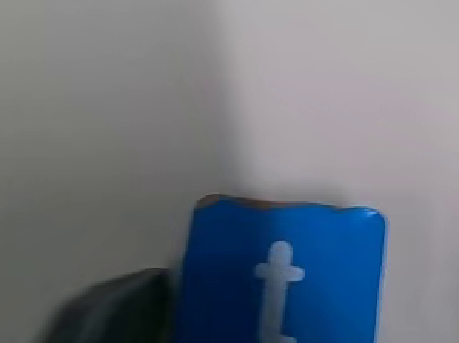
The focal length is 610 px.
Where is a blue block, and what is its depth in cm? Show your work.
Position in the image: (279, 288)
Edges: (180, 290), (376, 310)
Apparent size = √((376 - 180)² + (310 - 290)²) = 197 px
Real size ≈ 3.0 cm
Depth = focal length × real size / apparent size = 610 × 3.0 / 197 = 9.3 cm
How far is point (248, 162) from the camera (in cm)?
11.6
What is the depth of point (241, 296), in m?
0.092
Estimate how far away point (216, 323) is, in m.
0.092
